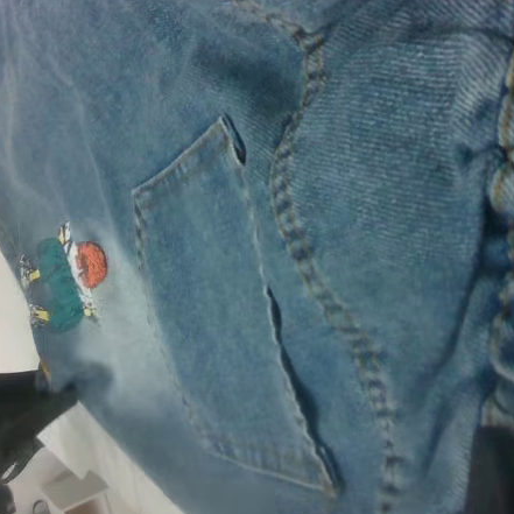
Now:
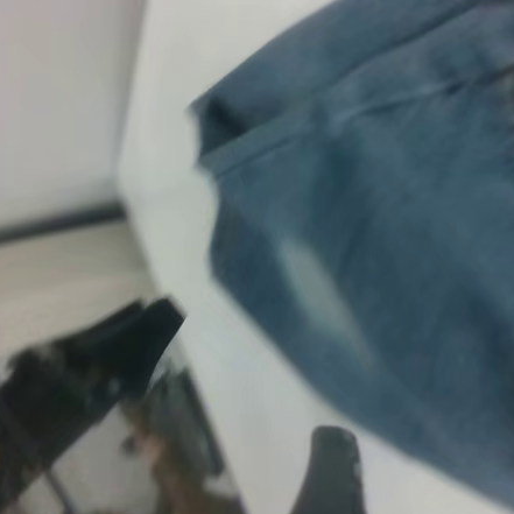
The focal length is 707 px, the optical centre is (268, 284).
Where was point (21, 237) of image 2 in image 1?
out of view
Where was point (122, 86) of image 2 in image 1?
out of view
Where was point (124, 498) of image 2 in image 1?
out of view
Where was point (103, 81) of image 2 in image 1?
out of view
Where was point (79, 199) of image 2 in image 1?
out of view
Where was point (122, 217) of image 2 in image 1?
out of view
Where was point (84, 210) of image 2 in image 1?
out of view
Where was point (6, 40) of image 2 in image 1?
out of view
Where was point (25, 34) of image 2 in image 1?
out of view
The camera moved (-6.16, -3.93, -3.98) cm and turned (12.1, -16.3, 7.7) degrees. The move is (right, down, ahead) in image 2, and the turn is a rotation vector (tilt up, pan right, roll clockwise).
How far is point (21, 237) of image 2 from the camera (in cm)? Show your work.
Same point in image 1: out of view, so can't triangulate
Estimated depth ~ 105.8 cm
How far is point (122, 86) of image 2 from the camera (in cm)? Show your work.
Same point in image 1: out of view, so can't triangulate
Estimated depth ~ 73.7 cm
